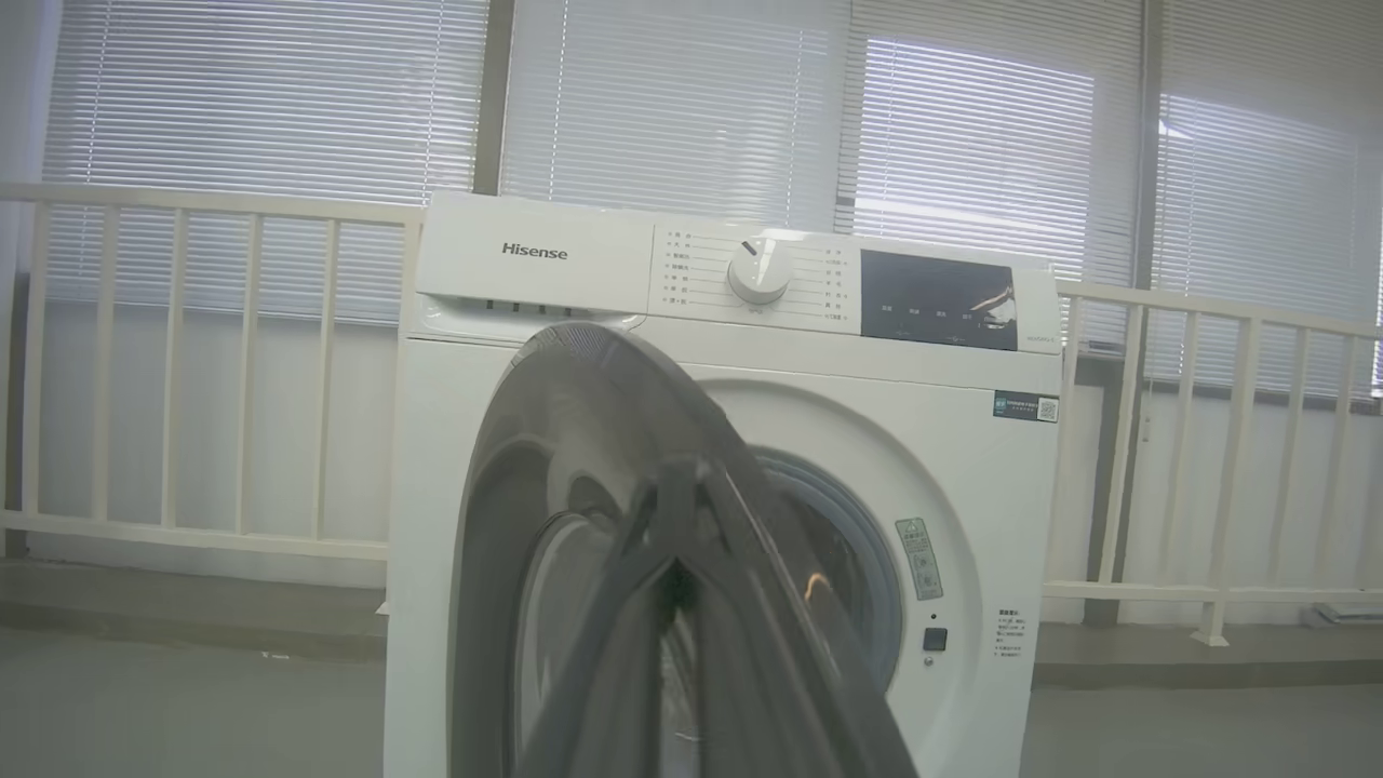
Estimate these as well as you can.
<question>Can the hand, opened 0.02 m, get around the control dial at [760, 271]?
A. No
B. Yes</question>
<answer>A</answer>
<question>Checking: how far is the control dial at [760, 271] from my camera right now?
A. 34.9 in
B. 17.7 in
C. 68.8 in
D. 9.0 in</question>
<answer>B</answer>
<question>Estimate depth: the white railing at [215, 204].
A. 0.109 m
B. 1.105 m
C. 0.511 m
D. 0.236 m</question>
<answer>B</answer>
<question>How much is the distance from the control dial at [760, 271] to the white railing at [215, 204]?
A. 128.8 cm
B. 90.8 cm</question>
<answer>A</answer>
